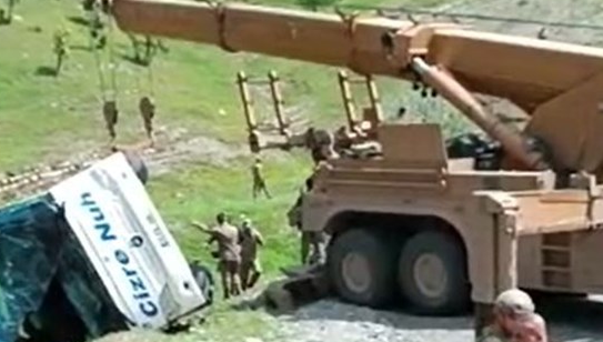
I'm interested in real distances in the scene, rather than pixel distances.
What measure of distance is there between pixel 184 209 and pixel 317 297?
11.1 m

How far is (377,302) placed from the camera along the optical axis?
56.9ft

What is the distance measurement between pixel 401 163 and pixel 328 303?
1.66 metres

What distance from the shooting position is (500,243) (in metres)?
15.7

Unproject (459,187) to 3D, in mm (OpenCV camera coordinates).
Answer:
(1402, 144, 16415)

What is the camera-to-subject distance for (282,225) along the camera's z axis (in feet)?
87.2

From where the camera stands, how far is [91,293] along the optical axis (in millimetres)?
17733

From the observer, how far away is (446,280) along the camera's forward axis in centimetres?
1657

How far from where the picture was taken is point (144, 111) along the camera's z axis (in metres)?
35.0

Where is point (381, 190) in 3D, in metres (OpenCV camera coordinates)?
(0.74, 0.18, 17.17)

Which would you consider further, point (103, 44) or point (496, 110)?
point (103, 44)

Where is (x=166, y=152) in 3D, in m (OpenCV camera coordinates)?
(-2.61, -0.35, 35.42)

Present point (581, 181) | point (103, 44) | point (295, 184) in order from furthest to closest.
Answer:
point (103, 44)
point (295, 184)
point (581, 181)

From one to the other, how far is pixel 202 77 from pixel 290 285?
24.4 m

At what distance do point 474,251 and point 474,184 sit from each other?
652 mm

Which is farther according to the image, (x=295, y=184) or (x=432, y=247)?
(x=295, y=184)

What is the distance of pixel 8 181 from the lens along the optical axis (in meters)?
33.1

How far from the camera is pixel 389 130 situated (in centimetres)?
1711

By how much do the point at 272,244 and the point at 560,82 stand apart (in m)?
9.07

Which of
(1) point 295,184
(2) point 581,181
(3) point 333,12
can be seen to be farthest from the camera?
(1) point 295,184

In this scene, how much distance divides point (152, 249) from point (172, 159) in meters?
17.4

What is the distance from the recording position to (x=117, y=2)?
21.5 metres

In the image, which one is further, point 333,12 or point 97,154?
point 97,154
